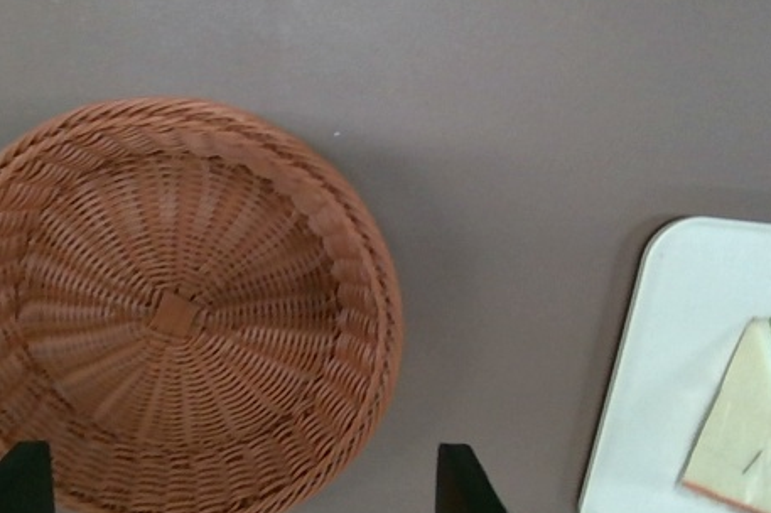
Operator: What lateral offset do the fingertips have to make up to be aligned with the sandwich? Answer in a sentence.
Robot: Measured sideways from the fingers, the position of the sandwich is 327 millimeters right.
Operator: Is the sandwich still farther away than 400 millimeters along the line the tool tip is pointing? Yes or no?
Robot: no
Operator: Depth to the basket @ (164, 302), please. Tell me briefly.
Robot: The camera is separated from the basket by 444 millimeters.
Operator: How far to the side of the end effector does the basket lie? Answer in a sentence.
Robot: I need to move sideways to line up with the basket, and the move is 77 millimeters left.
